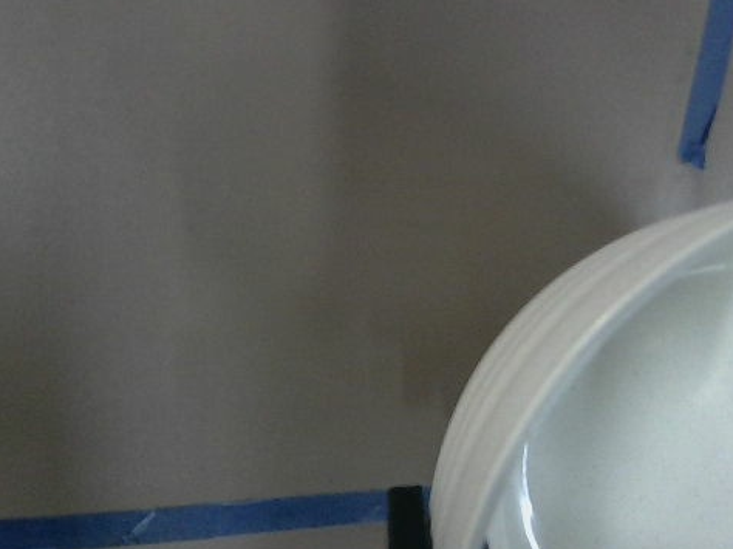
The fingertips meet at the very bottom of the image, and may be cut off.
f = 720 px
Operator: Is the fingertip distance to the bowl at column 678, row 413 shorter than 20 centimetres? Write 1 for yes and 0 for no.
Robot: 1
